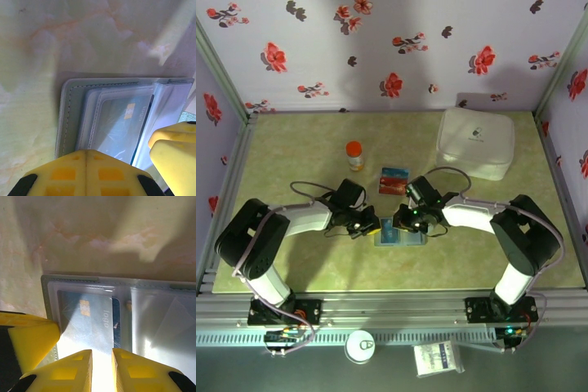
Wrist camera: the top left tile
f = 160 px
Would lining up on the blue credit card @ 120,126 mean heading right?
yes

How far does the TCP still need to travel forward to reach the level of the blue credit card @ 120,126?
0.015m

